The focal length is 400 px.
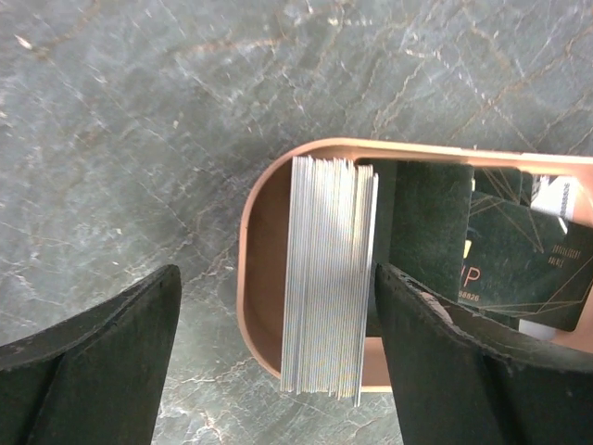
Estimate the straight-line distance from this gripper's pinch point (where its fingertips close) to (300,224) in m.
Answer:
0.024

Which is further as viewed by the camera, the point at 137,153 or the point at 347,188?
the point at 137,153

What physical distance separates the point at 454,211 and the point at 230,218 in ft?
0.349

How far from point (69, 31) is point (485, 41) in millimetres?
192

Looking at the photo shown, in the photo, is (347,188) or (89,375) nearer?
(89,375)

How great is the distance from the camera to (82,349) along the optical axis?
0.074m

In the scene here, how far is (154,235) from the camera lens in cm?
18.9

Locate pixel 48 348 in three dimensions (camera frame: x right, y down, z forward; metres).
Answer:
(-0.047, 0.024, 0.073)

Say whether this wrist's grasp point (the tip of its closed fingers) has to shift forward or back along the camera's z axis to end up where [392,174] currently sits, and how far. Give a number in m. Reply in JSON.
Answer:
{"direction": "forward", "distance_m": 0.039}

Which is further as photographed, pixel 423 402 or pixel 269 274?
pixel 269 274

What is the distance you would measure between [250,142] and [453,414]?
0.464 ft

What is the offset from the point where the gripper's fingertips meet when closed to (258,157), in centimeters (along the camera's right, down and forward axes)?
(-1.0, -5.0, 4.1)

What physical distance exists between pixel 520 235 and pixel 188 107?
17.1 centimetres

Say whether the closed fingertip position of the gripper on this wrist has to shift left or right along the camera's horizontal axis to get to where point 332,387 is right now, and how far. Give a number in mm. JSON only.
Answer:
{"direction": "right", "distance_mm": 21}

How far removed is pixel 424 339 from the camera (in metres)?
0.099

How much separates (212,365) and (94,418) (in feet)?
0.417

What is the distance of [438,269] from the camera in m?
0.194

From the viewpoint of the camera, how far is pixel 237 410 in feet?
0.677

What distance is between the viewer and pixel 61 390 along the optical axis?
6.7 cm

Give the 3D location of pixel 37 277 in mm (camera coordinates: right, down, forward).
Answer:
(-124, 26, 186)

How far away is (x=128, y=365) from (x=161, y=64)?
137mm

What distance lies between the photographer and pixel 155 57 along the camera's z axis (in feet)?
0.585

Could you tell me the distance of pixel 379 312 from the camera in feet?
0.467

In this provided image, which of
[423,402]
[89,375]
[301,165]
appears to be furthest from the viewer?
[301,165]

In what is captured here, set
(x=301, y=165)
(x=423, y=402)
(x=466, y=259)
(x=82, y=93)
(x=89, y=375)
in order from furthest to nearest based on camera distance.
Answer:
(x=466, y=259), (x=82, y=93), (x=301, y=165), (x=423, y=402), (x=89, y=375)

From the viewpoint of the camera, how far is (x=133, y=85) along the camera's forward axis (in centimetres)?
17.9

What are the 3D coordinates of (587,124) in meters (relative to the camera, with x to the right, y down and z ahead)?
(0.147, -0.049, 0.206)
